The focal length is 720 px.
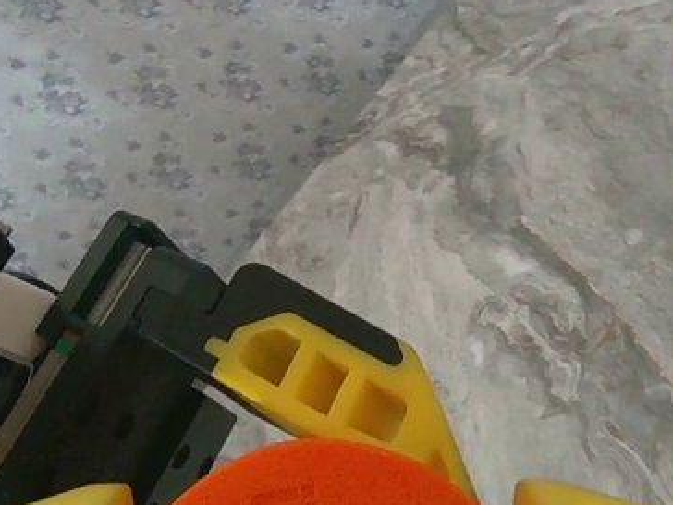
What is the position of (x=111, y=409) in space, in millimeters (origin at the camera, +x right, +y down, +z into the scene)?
(-51, 36, 162)

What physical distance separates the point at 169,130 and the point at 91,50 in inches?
4.17

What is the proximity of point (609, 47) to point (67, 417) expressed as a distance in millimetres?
473

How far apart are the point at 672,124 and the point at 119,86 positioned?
48.6 cm

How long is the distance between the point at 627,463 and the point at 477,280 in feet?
0.541

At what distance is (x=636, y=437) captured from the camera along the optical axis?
35.8 centimetres

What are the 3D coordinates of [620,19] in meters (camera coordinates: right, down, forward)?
(0.204, -0.168, 0.521)

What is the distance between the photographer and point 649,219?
0.418 meters

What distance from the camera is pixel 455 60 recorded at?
64.9 cm

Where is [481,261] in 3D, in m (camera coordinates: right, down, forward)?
(0.099, 0.006, 0.497)

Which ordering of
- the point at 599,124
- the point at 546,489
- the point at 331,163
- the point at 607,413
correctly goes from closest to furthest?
the point at 546,489, the point at 607,413, the point at 599,124, the point at 331,163

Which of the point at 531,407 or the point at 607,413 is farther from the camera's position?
the point at 531,407

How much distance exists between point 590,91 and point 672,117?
73 millimetres

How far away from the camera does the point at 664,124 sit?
1.460 feet

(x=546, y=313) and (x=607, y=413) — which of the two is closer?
(x=607, y=413)

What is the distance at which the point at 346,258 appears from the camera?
0.611 meters

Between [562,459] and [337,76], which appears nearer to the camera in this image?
[562,459]

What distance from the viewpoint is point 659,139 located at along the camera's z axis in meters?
0.443

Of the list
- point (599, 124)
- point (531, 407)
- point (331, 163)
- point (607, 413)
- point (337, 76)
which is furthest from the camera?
point (337, 76)

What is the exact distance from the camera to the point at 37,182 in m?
0.692

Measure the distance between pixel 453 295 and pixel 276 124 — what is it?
342 mm

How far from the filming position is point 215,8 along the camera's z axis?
0.691m

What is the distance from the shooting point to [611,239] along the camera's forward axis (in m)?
0.430
